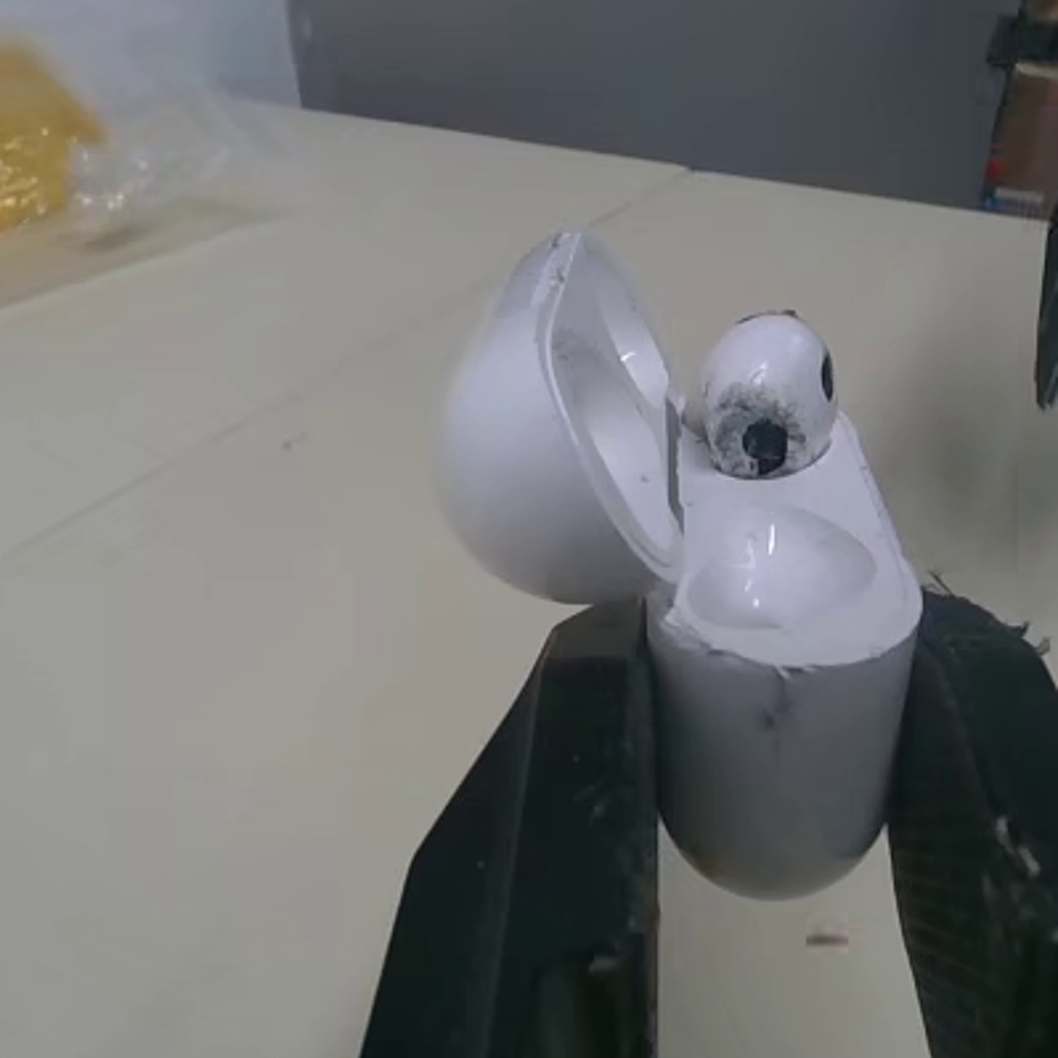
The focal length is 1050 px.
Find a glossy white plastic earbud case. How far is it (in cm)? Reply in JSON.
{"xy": [775, 584], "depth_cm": 7.6}
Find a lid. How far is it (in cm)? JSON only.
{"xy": [558, 483], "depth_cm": 7.6}
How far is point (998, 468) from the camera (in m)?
0.330
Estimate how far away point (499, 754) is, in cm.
6.9
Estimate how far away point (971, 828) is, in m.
0.065
